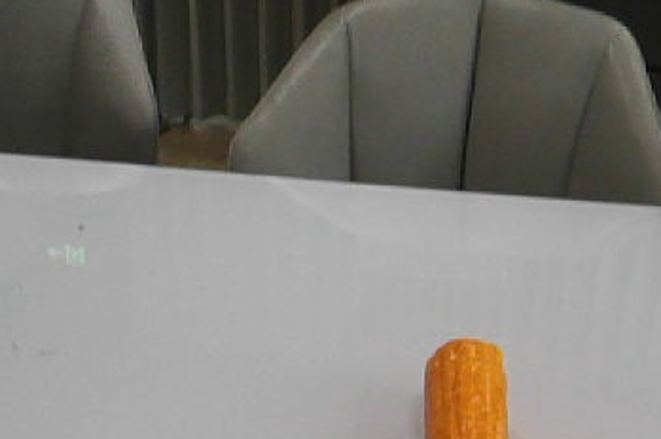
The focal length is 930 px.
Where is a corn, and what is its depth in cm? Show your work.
Pixel: (464, 371)
Edges: (427, 429), (507, 427)
Size in the image = √((507 − 427)² + (429 − 427)²) = 80 px
Real size ≈ 3.8 cm
Depth = focal length × real size / size in the image = 930 × 3.8 / 80 = 44.2 cm
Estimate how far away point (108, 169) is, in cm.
89.2
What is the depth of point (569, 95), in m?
0.983
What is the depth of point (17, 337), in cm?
56.7
